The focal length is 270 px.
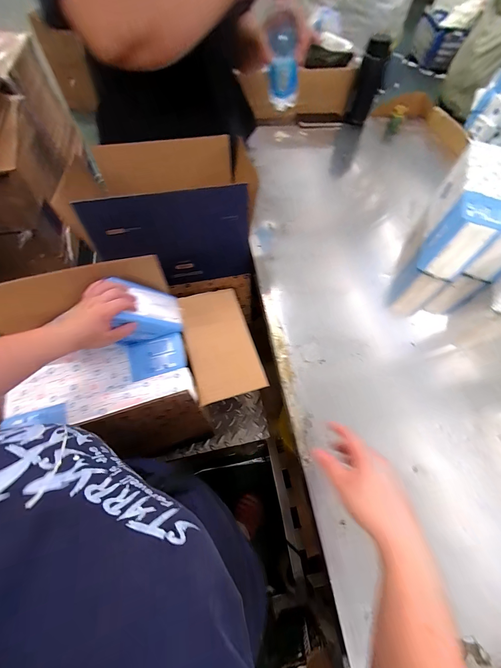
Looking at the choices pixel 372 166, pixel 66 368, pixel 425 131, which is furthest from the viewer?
pixel 372 166

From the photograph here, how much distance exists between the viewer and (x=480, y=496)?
0.45 m

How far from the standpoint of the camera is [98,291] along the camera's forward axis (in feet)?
1.56

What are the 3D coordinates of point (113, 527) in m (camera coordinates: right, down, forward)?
(-0.095, 0.134, 0.186)

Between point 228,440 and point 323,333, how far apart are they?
0.42 meters

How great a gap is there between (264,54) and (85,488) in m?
1.00

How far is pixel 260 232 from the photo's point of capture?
0.72 meters

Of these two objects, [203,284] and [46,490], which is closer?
[46,490]

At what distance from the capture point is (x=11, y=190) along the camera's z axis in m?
1.14

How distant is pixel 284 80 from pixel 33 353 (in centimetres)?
76.5

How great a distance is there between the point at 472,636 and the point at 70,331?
724 millimetres

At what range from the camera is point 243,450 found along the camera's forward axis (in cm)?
108.9

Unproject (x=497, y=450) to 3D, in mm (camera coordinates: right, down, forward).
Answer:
(446, 210, 485)

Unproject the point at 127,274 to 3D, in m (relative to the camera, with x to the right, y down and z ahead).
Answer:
(-0.237, -0.114, 0.517)

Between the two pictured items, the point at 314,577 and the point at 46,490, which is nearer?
the point at 46,490

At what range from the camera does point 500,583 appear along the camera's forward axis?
396mm

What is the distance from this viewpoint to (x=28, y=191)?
3.644 feet

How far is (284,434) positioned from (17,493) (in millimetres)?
939

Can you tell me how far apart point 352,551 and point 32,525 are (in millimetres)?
428

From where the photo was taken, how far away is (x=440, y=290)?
0.70 meters

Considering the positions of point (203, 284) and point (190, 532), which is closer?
point (190, 532)

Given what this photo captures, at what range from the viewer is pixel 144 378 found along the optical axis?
52.1 centimetres

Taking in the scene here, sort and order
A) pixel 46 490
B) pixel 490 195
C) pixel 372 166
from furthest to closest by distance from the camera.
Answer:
pixel 372 166 > pixel 490 195 > pixel 46 490
